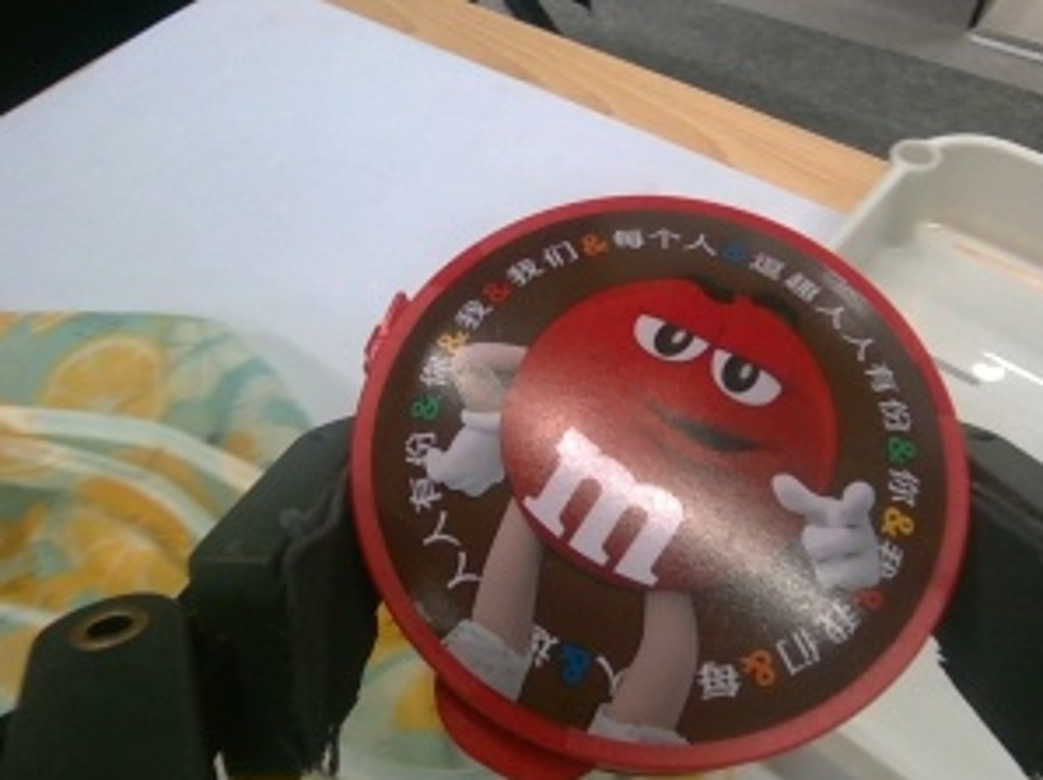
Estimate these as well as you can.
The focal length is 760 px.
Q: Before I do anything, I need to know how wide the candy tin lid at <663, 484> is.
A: That'd be about 6.4 centimeters.
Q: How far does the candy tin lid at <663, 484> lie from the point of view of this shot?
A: The candy tin lid at <663, 484> sits about 8.0 centimeters away.
